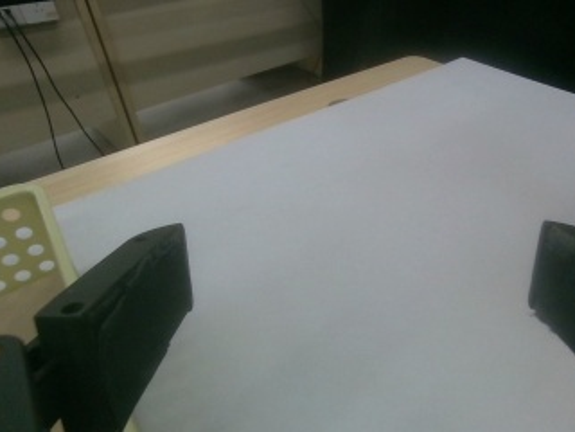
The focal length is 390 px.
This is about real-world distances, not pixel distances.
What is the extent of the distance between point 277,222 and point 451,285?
0.504ft

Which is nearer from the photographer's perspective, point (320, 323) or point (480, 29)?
point (320, 323)

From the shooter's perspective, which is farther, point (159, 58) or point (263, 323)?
point (159, 58)

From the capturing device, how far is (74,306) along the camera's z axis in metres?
0.07

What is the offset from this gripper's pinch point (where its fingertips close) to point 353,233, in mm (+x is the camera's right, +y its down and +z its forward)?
(37, 7, 219)

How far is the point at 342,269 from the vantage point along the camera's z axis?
0.30 meters

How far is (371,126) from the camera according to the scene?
0.47 meters

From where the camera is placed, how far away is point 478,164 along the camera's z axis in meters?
0.40

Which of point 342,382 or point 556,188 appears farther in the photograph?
point 556,188

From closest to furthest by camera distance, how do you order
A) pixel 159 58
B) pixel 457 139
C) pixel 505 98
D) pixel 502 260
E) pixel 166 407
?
pixel 166 407, pixel 502 260, pixel 457 139, pixel 505 98, pixel 159 58

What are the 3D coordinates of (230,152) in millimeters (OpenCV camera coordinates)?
(-61, -70, 434)

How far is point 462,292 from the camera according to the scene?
278 mm

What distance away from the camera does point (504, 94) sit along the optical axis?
51.6cm

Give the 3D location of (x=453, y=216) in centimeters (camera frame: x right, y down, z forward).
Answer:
(15.0, 0.1, 33.9)

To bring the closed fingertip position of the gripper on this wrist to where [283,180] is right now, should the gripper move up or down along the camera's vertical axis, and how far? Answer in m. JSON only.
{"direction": "up", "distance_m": 0.042}

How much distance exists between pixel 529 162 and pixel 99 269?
439 millimetres

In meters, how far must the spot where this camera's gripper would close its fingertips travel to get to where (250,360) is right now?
0.17

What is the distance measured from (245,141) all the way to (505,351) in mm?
330

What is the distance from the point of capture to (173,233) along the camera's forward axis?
0.305ft

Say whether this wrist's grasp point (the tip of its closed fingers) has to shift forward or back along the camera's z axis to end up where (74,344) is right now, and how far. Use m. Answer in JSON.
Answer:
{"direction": "back", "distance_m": 0.050}

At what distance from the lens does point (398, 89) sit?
0.54m

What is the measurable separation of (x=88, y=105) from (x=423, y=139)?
49.19 inches

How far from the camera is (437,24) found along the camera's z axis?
1307 mm

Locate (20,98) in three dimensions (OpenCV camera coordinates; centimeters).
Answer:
(-78.0, -34.6, 121.2)

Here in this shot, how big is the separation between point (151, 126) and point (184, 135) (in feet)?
4.50

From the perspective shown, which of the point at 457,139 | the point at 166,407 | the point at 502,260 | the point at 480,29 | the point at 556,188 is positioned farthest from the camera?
the point at 480,29

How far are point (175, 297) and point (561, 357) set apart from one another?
0.845 feet
